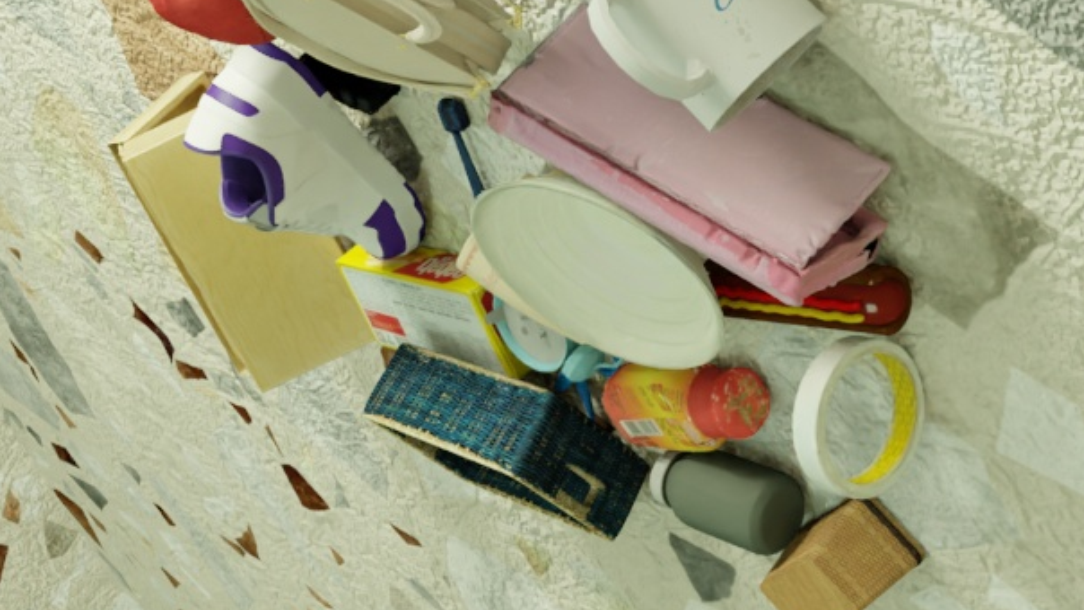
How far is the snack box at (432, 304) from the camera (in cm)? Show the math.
Opposite edges: (337, 260), (527, 372)
True size ≈ 18.0 cm
Size in pixels = √((527 − 337)² + (372 − 260)²) = 221 px
Focal length ≈ 1650 px
Distance = focal length × true size / size in pixels = 1650 × 18.0 / 221 = 134.4 cm
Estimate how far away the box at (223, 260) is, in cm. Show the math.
Opposite edges: (160, 95), (321, 366)
True size ≈ 27.3 cm
Size in pixels = √((321 − 160)² + (366 − 95)²) = 315 px
Distance = focal length × true size / size in pixels = 1650 × 27.3 / 315 = 143.0 cm
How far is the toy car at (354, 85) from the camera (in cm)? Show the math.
Opposite edges: (297, 59), (398, 93)
True size ≈ 7.9 cm
Size in pixels = √((398 − 297)² + (93 − 59)²) = 107 px
Distance = focal length × true size / size in pixels = 1650 × 7.9 / 107 = 121.8 cm
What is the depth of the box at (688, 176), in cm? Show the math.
Opposite edges: (523, 62), (871, 255)
True size ≈ 22.5 cm
Size in pixels = √((871 − 523)² + (255 − 62)²) = 398 px
Distance = focal length × true size / size in pixels = 1650 × 22.5 / 398 = 93.3 cm
